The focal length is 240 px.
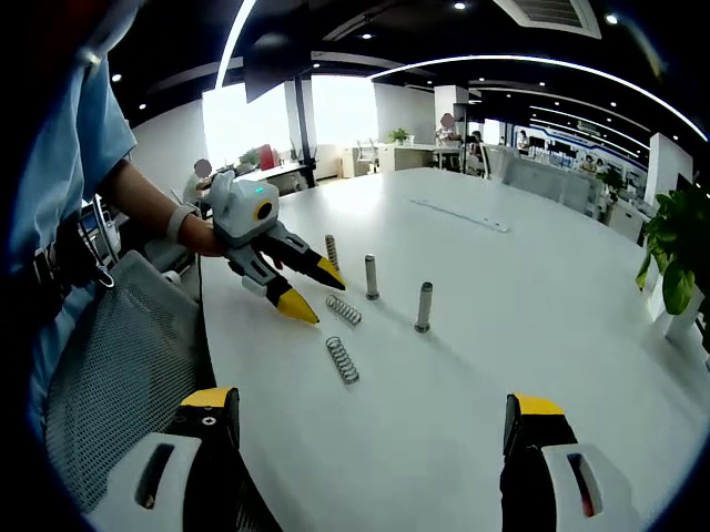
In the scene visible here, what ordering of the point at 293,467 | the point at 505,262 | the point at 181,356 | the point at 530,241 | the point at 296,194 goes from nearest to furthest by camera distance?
the point at 293,467 → the point at 181,356 → the point at 505,262 → the point at 530,241 → the point at 296,194

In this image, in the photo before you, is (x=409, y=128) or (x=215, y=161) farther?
(x=409, y=128)

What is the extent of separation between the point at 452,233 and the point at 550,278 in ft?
0.712

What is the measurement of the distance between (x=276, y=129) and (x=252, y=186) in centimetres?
437.7

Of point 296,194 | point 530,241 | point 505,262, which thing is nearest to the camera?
point 505,262

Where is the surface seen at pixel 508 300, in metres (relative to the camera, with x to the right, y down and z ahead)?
(0.191, 0.024, 0.272)

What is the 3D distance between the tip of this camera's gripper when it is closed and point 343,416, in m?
0.074

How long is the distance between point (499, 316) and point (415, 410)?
0.523 ft

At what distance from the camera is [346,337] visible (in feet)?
0.818

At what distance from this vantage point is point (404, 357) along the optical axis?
22.1 cm

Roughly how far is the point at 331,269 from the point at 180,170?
4.516 m

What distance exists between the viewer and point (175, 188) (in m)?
2.918

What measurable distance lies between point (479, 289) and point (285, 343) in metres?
0.258

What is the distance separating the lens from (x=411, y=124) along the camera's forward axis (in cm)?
440.1

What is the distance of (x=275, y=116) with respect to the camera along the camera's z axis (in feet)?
10.620

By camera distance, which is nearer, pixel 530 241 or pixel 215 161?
pixel 530 241

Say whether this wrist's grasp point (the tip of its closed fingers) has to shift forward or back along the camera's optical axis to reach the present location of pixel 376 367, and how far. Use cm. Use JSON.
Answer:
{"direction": "forward", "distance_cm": 8.9}

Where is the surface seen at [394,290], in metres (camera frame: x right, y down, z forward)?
(0.039, 0.011, 0.309)

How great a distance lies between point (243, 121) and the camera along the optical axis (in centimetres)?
303.2

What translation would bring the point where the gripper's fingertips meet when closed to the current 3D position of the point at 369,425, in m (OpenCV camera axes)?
(0.000, 0.054, 0.041)

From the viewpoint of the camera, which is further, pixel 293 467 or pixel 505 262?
pixel 505 262

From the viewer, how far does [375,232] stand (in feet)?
1.542

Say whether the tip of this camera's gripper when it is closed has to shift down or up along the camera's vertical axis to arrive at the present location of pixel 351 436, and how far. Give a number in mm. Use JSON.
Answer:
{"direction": "down", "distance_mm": 61}

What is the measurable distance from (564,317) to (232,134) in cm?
468.3

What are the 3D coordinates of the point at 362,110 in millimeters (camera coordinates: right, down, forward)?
(-54, -3518, 3873)

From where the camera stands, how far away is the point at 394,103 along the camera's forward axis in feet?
13.197

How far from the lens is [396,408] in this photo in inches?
7.00
